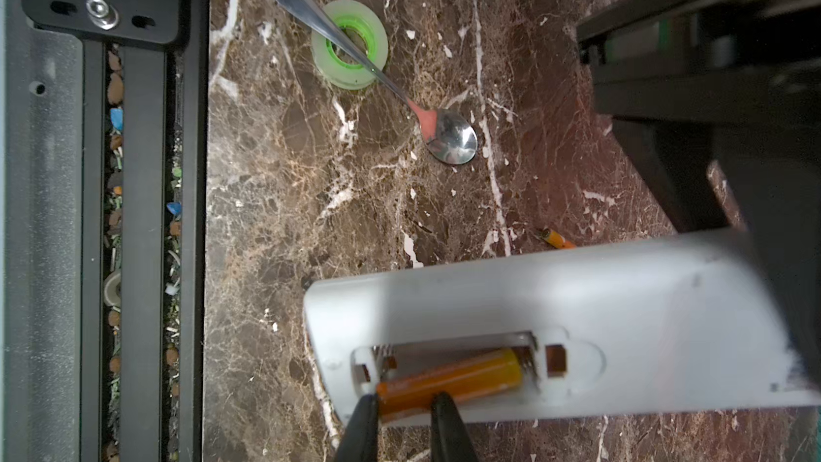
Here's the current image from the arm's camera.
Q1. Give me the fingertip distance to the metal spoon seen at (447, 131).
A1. Around 6.9 inches

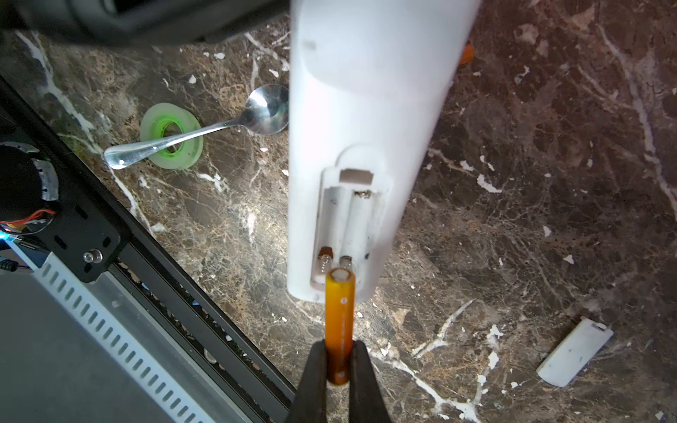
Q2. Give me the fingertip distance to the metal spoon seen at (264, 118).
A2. Around 6.5 inches

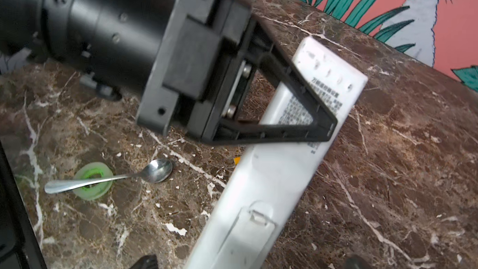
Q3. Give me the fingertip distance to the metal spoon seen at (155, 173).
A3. Around 10.7 inches

